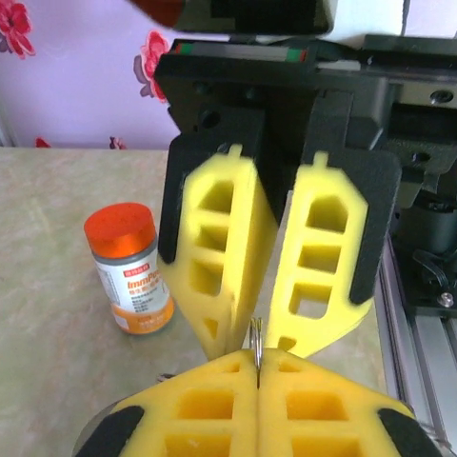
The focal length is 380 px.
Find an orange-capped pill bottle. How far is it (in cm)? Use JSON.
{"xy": [119, 230], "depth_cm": 27.7}
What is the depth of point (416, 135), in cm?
12.0
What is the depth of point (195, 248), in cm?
10.9
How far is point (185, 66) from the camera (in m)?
0.113
